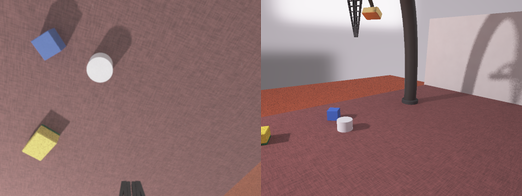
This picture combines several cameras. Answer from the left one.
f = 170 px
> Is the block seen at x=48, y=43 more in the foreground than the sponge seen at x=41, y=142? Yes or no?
Yes
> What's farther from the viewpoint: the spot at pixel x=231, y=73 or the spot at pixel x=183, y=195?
The spot at pixel x=183, y=195
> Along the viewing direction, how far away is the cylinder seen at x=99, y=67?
Roughly 0.37 m
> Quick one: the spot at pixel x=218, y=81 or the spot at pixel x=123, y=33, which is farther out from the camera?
The spot at pixel x=218, y=81
